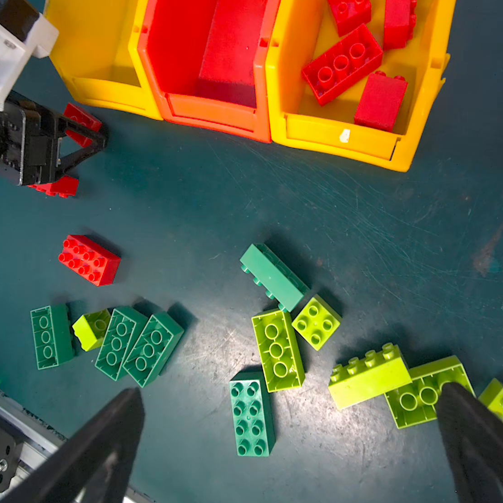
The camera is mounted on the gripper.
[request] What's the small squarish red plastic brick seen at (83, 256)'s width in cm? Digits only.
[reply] 3.8
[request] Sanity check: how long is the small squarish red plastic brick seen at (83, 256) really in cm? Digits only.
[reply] 6.7
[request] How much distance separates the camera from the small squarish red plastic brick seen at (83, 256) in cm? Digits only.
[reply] 33.9
